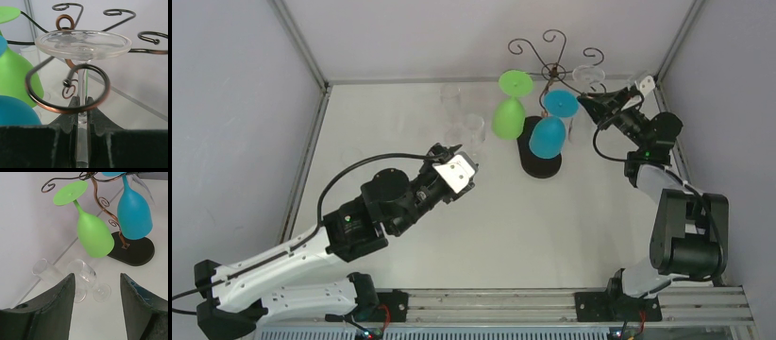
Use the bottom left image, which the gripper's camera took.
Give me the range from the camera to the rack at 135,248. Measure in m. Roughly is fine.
0.54 m
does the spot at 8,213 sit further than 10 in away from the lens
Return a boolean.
true
